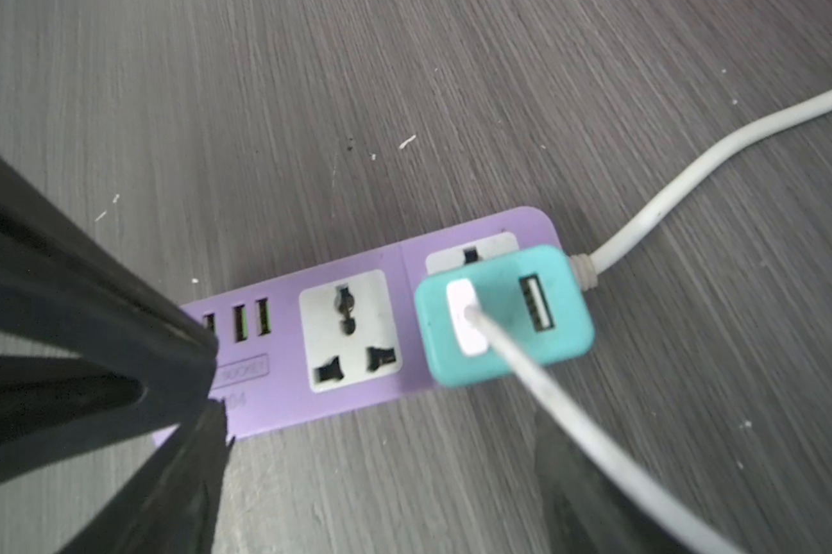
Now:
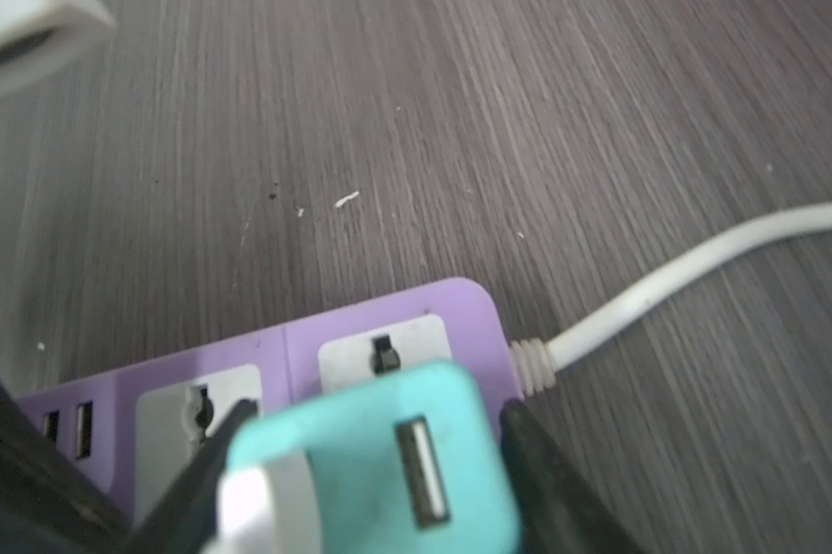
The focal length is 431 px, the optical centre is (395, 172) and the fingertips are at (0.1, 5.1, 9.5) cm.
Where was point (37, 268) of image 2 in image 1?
[178, 227]
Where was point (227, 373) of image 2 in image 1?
[361, 276]
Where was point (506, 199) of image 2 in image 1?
[528, 123]
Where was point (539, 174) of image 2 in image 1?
[551, 101]
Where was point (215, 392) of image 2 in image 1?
[354, 289]
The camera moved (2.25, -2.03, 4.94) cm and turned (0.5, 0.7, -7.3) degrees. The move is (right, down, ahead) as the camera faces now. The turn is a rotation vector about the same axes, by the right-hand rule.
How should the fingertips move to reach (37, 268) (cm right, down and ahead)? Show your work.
In image 1: (178, 227)
Lens distortion: small
With the camera's turn undone = (178, 227) rotated by (-0.5, -0.7, 7.3) degrees = (166, 203)
Shift in x = 166 − 37 = 129 px
Pixels from centre = 166 − 395 = -229 px
Depth = (focal length × move right − pixels from centre × move ahead) ÷ shift = (431 × 2.25 − (-229) × 4.94) ÷ 129 = (969.75 − (-1131.26)) ÷ 129 = 2101.01 ÷ 129 = 16.3 cm
Right of the camera ≈ -13.5 cm
Down from the camera ≈ 3.4 cm
Offset = (right, down, depth) − fingertips = (-13.5, 3.4, 16.3) − (0.1, 5.1, 9.5) = (-13.6, -1.7, 6.8) cm
Between the fingers? no
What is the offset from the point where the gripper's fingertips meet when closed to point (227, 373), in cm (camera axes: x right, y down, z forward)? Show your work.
In image 1: (361, 276)
Lens distortion: small
With the camera's turn undone = (361, 276) rotated by (-0.5, -0.7, 7.3) degrees = (342, 275)
Shift in x = 342 − 227 = 115 px
Pixels from centre = 342 − 395 = -53 px
Depth = (focal length × move right − pixels from centre × move ahead) ÷ shift = (431 × 2.25 − (-53) × 4.94) ÷ 115 = (969.75 − (-261.82)) ÷ 115 = 1231.57 ÷ 115 = 10.7 cm
Right of the camera ≈ -4.2 cm
Down from the camera ≈ 4.6 cm
Offset = (right, down, depth) − fingertips = (-4.2, 4.6, 10.7) − (0.1, 5.1, 9.5) = (-4.3, -0.5, 1.2) cm
Between the fingers? maybe
